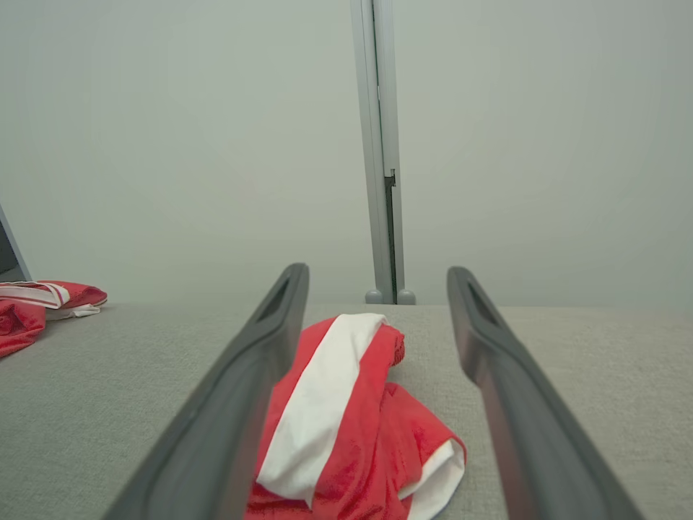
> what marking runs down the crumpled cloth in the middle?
it has a wide white stripe running down it.
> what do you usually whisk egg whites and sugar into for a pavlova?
meringue
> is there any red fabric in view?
yes, there is
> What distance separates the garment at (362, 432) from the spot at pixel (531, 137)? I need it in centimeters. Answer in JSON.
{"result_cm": 58.1}
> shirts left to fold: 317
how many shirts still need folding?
317 shirts
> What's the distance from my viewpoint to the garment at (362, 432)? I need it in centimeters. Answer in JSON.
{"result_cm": 18.5}
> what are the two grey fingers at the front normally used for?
gripping and picking things up
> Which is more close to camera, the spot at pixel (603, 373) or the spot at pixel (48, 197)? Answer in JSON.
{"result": "spot at pixel (603, 373)"}
